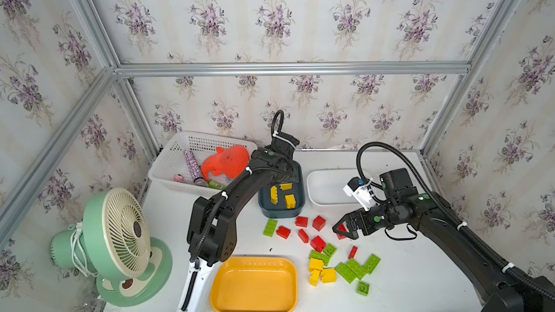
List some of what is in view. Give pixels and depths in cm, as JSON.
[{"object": "red lego brick", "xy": [318, 244], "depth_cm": 93.8}, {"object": "green lego plate", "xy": [269, 230], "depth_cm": 99.5}, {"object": "red lego brick", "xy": [319, 222], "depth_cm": 97.7}, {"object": "red flat lego brick", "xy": [301, 234], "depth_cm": 96.2}, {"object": "green lego brick small square", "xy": [330, 249], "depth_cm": 92.3}, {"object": "green lego plate", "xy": [373, 260], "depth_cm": 91.8}]
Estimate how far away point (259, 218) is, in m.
1.020
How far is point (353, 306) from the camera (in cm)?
83.6
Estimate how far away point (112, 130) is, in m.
0.957
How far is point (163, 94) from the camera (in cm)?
110.3
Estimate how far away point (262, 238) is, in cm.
98.3
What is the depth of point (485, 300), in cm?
45.4
